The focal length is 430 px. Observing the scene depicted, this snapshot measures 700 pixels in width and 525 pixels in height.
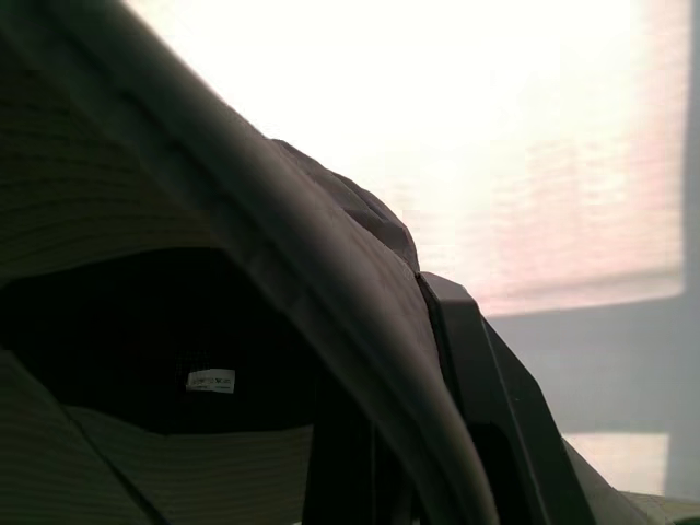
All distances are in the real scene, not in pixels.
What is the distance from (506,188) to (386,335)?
1.887ft

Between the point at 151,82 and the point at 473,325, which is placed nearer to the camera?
the point at 151,82

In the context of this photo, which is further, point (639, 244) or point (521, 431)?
point (639, 244)

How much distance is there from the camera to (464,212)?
61.1 centimetres

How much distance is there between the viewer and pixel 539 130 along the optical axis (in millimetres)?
544

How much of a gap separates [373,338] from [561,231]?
23.80 inches

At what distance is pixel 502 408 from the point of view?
0.215 feet

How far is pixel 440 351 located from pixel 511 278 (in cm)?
60.1

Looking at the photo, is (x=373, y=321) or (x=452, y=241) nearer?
(x=373, y=321)

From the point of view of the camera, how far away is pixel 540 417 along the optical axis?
7.2 cm

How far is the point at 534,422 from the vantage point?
0.066 metres

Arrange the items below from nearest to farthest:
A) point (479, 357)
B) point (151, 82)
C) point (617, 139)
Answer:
point (151, 82)
point (479, 357)
point (617, 139)

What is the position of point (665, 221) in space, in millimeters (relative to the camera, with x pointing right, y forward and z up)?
(415, 550, 53)

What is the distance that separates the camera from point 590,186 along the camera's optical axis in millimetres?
555

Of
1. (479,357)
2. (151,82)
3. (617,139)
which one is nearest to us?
(151,82)

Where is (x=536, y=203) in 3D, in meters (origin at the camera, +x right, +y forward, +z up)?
(0.260, 0.581, 0.079)

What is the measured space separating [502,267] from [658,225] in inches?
7.90

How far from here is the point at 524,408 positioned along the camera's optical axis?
67mm

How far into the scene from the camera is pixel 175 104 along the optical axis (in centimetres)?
4.8

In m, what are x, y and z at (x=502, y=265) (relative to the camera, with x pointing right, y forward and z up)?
(0.229, 0.624, -0.004)

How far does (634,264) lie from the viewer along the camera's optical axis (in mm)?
579

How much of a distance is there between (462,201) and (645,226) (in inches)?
9.36

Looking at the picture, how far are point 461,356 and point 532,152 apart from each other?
1.833 feet
